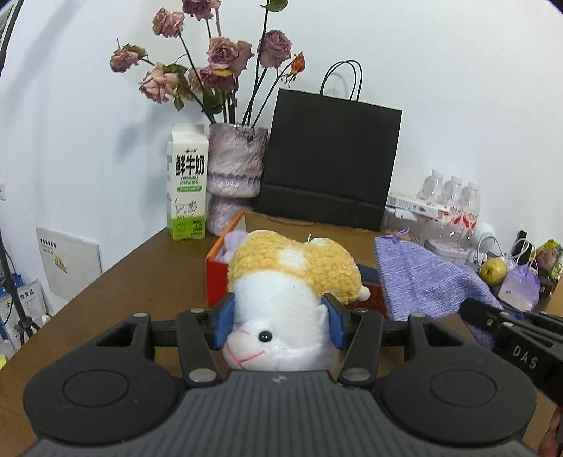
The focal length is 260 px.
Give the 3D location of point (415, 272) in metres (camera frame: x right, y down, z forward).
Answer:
(0.109, 0.031, 0.192)

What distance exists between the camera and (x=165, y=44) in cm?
51.2

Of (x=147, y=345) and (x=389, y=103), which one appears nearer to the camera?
(x=147, y=345)

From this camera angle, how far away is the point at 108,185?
0.660 metres

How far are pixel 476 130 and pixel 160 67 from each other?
736mm

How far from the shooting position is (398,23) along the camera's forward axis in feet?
1.451

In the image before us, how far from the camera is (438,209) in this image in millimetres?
454

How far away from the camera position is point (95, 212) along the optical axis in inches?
27.35

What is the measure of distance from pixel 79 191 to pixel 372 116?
877 mm

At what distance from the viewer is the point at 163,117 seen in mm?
584

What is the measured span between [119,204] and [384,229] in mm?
721

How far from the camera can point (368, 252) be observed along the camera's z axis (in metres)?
0.519

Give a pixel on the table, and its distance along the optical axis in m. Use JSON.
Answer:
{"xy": [116, 288], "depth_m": 0.321}

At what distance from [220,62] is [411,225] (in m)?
0.486

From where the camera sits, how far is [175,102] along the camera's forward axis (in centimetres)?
40.9

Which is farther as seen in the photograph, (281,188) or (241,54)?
(281,188)

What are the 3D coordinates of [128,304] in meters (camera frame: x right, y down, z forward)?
(-0.199, 0.093, 0.295)

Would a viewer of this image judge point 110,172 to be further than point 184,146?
Yes
